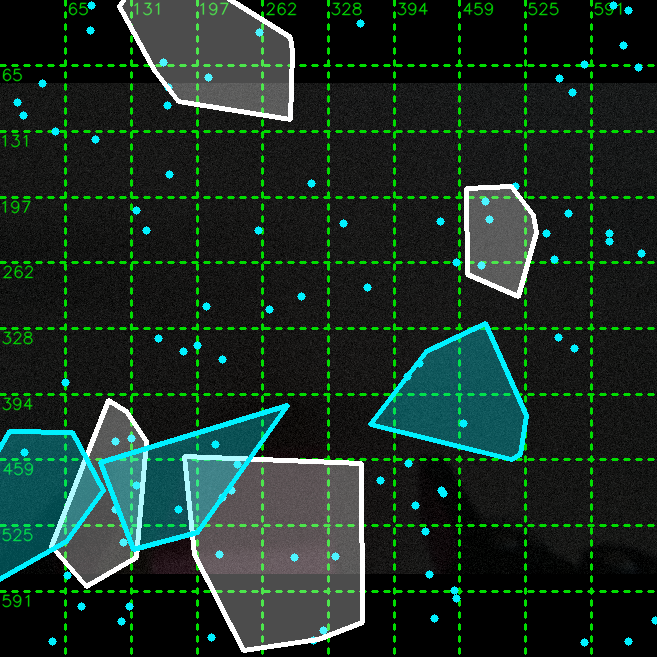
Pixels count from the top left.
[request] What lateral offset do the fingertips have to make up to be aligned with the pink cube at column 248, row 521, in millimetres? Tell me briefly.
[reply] Just about 6 mm left.
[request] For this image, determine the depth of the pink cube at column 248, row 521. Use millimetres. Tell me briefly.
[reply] Roughly 167 mm.
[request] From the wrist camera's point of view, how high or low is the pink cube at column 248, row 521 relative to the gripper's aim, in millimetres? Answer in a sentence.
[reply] Go 19 mm down.
